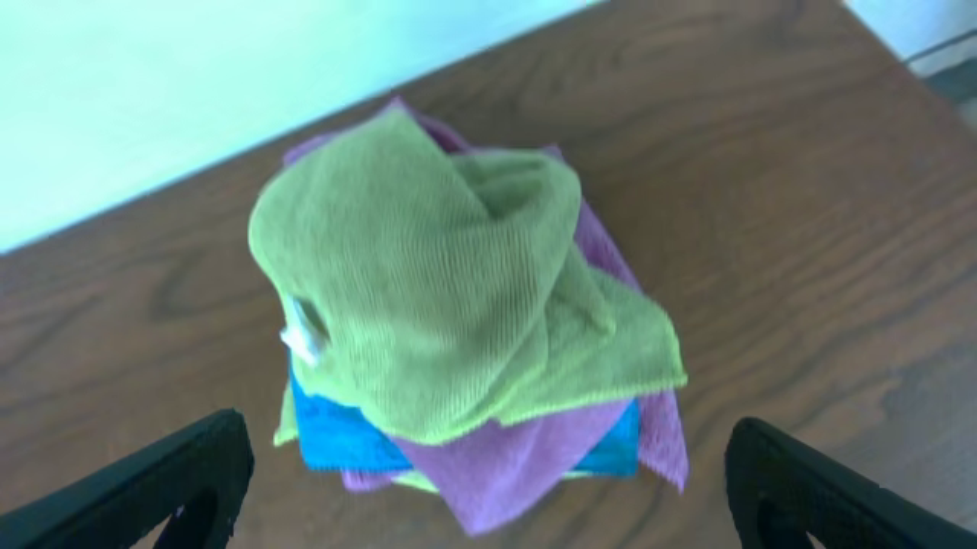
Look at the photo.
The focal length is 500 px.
Scanning the photo from its left edge to its right, does the centre come after or before the white tag @ (301, 328)?
after
If the blue cloth @ (339, 435) swapped spots with whatever lies at the centre of the frame, would the centre item head left or right?
left
Say someone nudges the blue cloth @ (339, 435) straight away from the middle of the picture. Would it slide left or right?
left
